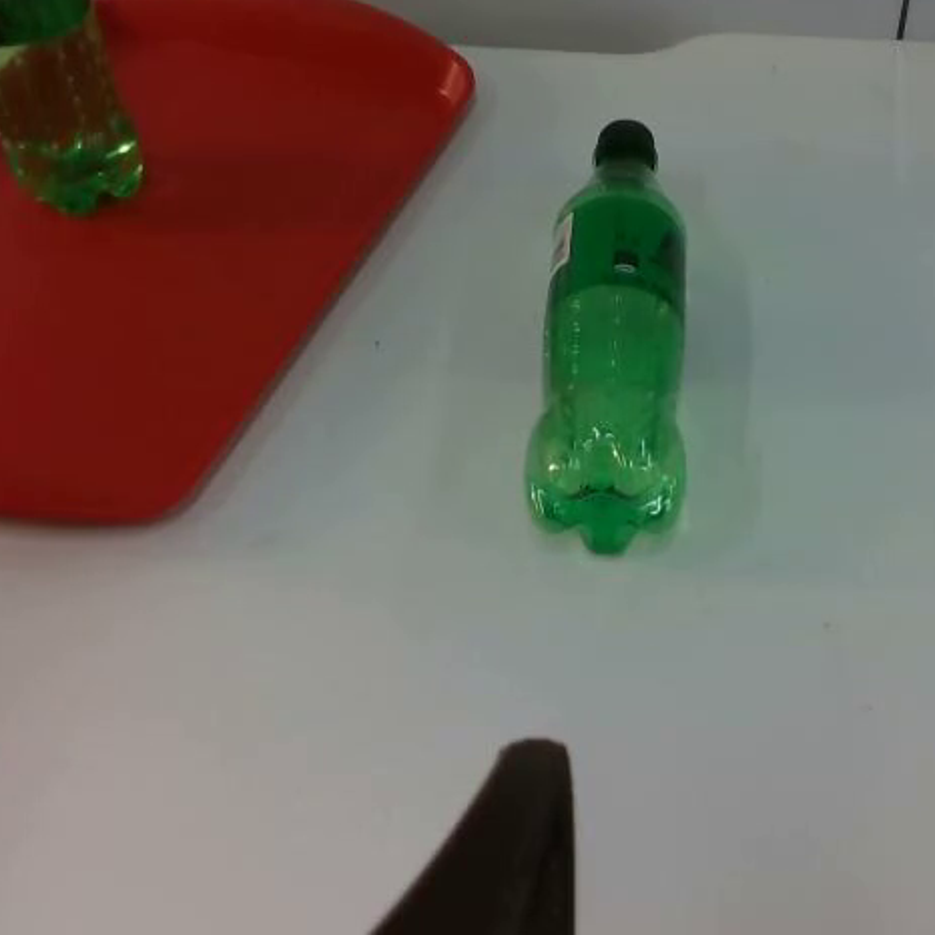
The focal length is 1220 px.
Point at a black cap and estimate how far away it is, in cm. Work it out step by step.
Pixel: (625, 141)
Opposite edges: (599, 141), (655, 145)
Apparent size = √((655 - 599)² + (145 - 141)²) = 56 px
Actual size ≈ 2.7 cm
Depth = focal length · actual size / apparent size = 1220 · 2.7 / 56 = 58.8 cm
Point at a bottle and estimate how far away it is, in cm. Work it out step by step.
Pixel: (608, 458)
Opposite edges: (544, 337), (683, 337)
Apparent size = 683 - 544 = 139 px
Actual size ≈ 5.6 cm
Depth = focal length · actual size / apparent size = 1220 · 5.6 / 139 = 49.2 cm
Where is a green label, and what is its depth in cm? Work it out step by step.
Pixel: (620, 241)
Opposite edges: (554, 250), (682, 256)
Apparent size = √((682 - 554)² + (256 - 250)²) = 128 px
Actual size ≈ 5.5 cm
Depth = focal length · actual size / apparent size = 1220 · 5.5 / 128 = 52.4 cm
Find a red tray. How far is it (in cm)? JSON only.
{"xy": [291, 107], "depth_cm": 67.8}
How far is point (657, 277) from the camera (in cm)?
50.6
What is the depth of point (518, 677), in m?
0.447
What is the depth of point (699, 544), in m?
0.486
